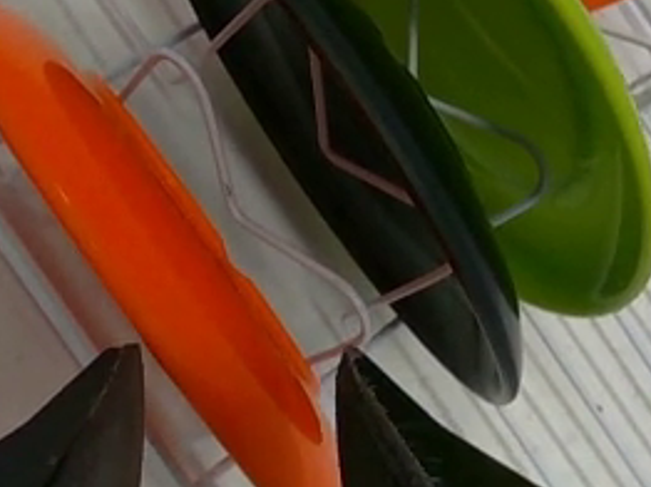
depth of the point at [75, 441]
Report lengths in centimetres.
Around 10.5 centimetres
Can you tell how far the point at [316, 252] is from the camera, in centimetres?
Around 31.6 centimetres
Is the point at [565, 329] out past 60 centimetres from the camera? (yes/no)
No
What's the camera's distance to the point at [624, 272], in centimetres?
Around 23.4 centimetres
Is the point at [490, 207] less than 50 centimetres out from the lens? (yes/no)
Yes
